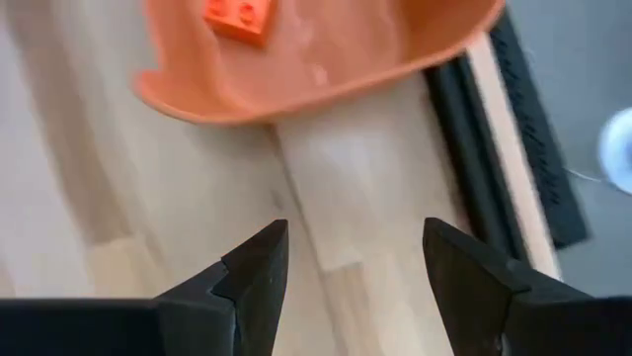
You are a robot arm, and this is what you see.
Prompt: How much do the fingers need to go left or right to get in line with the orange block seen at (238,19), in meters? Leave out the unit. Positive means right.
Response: -0.055

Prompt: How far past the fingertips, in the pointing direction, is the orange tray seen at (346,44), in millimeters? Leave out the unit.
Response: 111

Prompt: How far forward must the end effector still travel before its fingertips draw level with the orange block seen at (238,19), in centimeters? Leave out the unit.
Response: 9.2

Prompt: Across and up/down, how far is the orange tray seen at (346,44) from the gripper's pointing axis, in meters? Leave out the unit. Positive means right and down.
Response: 0.004, -0.064

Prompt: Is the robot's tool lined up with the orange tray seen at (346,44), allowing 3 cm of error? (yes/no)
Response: no

